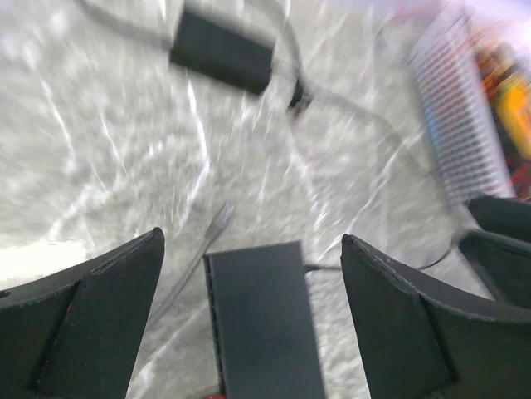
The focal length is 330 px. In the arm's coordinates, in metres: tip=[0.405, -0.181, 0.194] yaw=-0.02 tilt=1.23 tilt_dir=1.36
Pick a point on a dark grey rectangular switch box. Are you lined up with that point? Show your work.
Dark grey rectangular switch box: pixel (260, 312)
Where the gripper would land if it went straight down: (170, 270)
Offset right in the image ≈ 0.082 m
Offset up in the image ≈ -0.036 m
Image right, in the arm's axes = (cos(yaw), sin(yaw)) = (cos(-0.02), sin(-0.02)) = (1.000, -0.020)
Image up, in the arm's axes = (-sin(yaw), cos(yaw)) = (0.020, 1.000)
Move = offset right × image right + offset up × image up = 0.082 × (1.000, -0.020) + (-0.036) × (0.020, 1.000) = (0.081, -0.038) m
New position = tip + move = (0.405, -0.181) + (0.081, -0.038) = (0.486, -0.219) m
Length of the move = √(0.081² + (-0.038)²) = 0.089 m
Lined up (within 0.02 m)? 0.089 ≥ 0.02, so no
